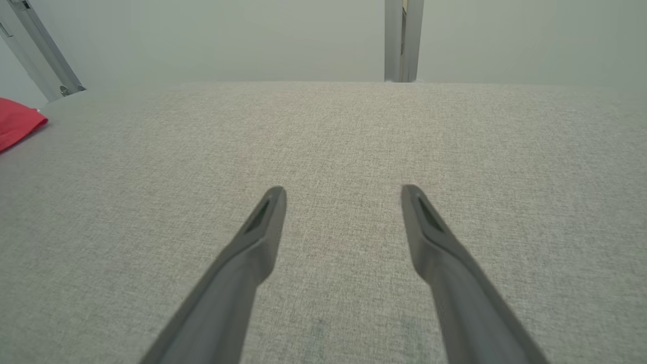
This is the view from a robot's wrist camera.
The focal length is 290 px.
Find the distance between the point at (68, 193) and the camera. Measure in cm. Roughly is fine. About 27 cm
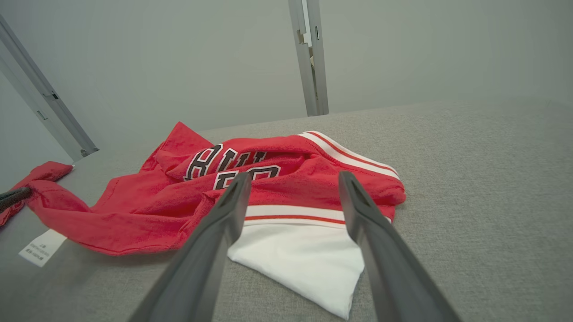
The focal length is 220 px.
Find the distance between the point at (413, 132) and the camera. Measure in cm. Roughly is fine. About 32 cm
